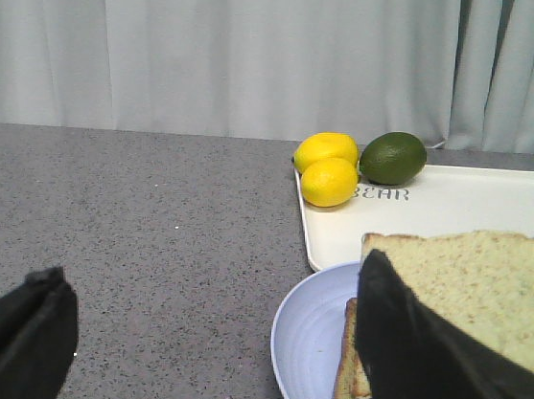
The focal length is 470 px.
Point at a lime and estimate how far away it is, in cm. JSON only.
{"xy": [394, 157], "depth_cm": 58.8}
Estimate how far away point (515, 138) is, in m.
0.739
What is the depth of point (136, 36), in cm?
68.6
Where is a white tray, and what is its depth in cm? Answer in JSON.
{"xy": [445, 200], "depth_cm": 59.3}
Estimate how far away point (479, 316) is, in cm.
29.9
